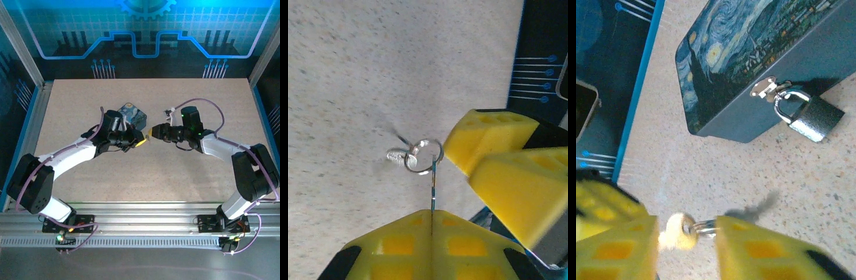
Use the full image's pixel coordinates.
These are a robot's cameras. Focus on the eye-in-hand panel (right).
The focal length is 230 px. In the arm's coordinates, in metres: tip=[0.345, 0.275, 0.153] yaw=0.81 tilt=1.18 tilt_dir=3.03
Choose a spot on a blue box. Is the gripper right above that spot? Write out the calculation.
Blue box: pixel (741, 52)
Going straight down, the gripper lands at: (847, 227)
Gap right in the picture: about -0.012 m
Gap up in the picture: about 0.132 m
Picture right, in the arm's axes = (cos(yaw), sin(yaw)) = (cos(0.81), sin(0.81)) = (0.689, 0.724)
Picture up, in the arm's axes = (-sin(yaw), cos(yaw)) = (-0.724, 0.689)
Move = gap right * picture right + gap up * picture up = -0.012 * (0.689, 0.724) + 0.132 * (-0.724, 0.689) = (-0.104, 0.082) m
New position = tip + move = (0.345, 0.275) + (-0.104, 0.082) = (0.241, 0.357) m
Distance to move = sqrt((-0.104)^2 + 0.082^2) = 0.132 m
Lined up (within 0.02 m)? 0.132 >= 0.02, so no
